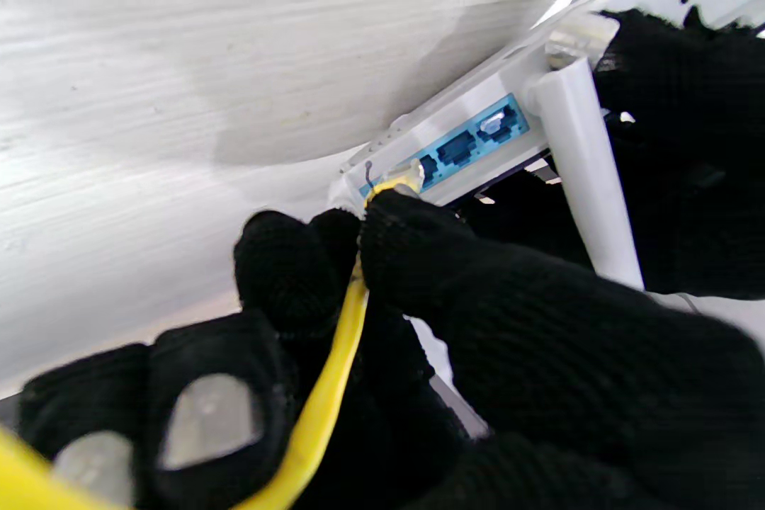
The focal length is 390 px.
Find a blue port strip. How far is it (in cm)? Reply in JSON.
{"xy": [496, 125], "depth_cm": 13.2}
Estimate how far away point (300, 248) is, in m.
0.097
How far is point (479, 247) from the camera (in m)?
0.076
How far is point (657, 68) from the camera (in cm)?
9.6
